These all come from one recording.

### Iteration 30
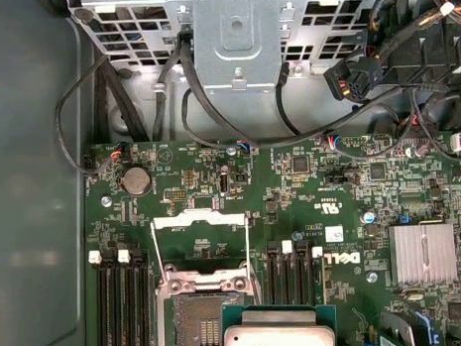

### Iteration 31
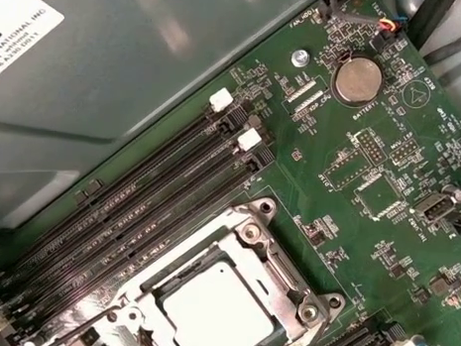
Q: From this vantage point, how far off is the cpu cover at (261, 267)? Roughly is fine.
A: ~177 mm.
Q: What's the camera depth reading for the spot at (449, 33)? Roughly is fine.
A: ~189 mm.
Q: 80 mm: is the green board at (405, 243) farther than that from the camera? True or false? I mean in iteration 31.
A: True.
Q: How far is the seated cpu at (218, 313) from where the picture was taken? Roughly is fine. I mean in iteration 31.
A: ~179 mm.
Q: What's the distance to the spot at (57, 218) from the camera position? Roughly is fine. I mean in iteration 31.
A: ~194 mm.
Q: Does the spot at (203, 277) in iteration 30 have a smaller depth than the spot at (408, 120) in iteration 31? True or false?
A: False.
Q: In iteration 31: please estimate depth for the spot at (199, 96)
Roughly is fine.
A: ~185 mm.
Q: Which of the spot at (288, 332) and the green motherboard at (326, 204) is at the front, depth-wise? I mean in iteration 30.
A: The spot at (288, 332).
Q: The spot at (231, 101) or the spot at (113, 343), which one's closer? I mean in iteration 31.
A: The spot at (231, 101).
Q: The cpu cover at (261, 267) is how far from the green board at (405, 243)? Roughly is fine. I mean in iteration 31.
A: ~68 mm.
